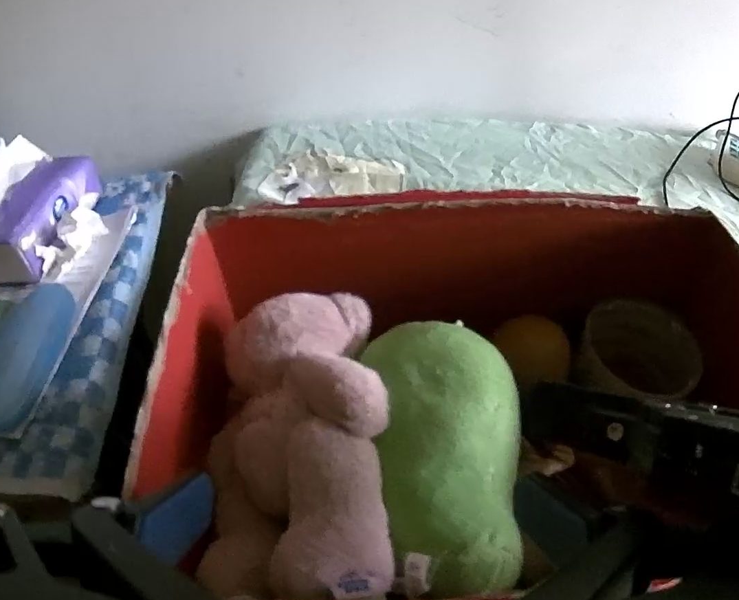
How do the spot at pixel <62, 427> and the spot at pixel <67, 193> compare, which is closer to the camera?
The spot at pixel <62, 427> is closer to the camera.
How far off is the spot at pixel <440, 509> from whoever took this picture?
17 cm.
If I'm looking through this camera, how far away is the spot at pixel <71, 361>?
About 36 cm.
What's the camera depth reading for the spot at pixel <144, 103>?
I'd say 58 cm.
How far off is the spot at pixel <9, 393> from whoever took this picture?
Maybe 31 cm.
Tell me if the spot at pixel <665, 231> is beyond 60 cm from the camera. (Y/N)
N
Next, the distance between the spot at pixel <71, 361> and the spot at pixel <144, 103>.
About 38 cm.
